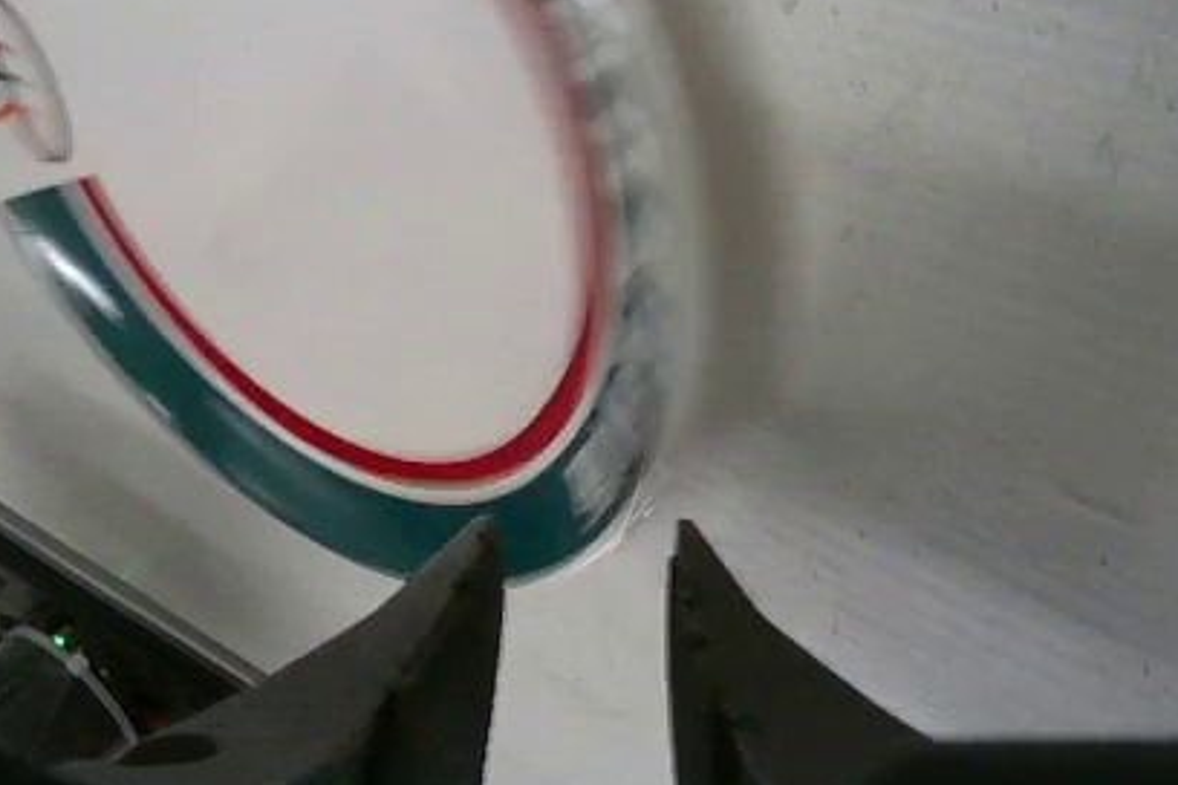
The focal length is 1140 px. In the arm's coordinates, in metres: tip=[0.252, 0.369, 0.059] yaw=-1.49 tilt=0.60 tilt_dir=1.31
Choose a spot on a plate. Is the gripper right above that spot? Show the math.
Plate: pixel (295, 59)
Going straight down, the gripper lands at: (740, 384)
Error right in the picture ~ -0.081 m
Error up in the picture ~ 0.037 m
Picture right, in the arm's axes = (cos(yaw), sin(yaw)) = (cos(-1.49), sin(-1.49)) = (0.081, -0.997)
Picture up, in the arm's axes = (-sin(yaw), cos(yaw)) = (0.997, 0.081)
Move = error right * picture right + error up * picture up = -0.081 * (0.081, -0.997) + 0.037 * (0.997, 0.081) = (0.030, 0.084) m
Target = tip + move = (0.252, 0.369) + (0.030, 0.084) = (0.282, 0.453) m
Length of the move = sqrt(0.030**2 + 0.084**2) = 0.089 m
Lined up (within 0.02 m)? 0.089 >= 0.02, so no
